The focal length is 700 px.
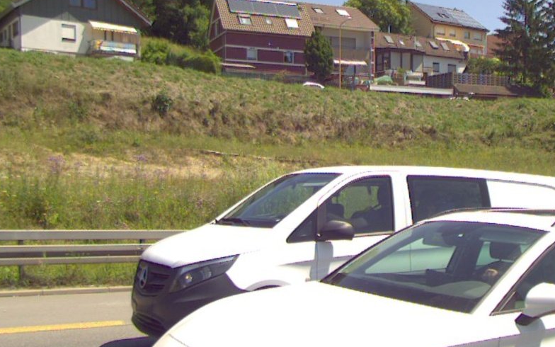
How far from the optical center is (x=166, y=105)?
42520 mm

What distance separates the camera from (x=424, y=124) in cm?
5037

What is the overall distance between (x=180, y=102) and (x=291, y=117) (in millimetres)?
7547

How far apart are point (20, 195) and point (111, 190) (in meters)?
2.28

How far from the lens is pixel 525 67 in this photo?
7752 cm

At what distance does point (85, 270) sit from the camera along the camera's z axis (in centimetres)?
1245

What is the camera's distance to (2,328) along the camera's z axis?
7866mm

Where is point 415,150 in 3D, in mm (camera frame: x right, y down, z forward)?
(9257, -1460, 46140)

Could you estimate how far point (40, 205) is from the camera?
16369 millimetres

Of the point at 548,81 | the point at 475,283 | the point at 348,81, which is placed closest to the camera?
the point at 475,283

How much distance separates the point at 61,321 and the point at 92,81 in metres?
34.9

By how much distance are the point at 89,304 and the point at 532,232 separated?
655 centimetres

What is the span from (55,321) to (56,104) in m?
31.4

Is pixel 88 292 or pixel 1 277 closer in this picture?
pixel 88 292

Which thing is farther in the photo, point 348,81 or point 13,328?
point 348,81

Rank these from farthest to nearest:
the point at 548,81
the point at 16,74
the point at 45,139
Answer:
the point at 548,81 → the point at 16,74 → the point at 45,139

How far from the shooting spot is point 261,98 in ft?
155

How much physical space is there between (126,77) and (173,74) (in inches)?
139

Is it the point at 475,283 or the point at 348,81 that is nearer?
the point at 475,283

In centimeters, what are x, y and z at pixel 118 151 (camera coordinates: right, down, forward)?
(-791, -106, 3592)

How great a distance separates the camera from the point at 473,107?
54.2m

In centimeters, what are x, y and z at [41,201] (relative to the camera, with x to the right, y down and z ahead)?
(-533, 63, 1638)

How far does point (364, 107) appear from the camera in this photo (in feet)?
166
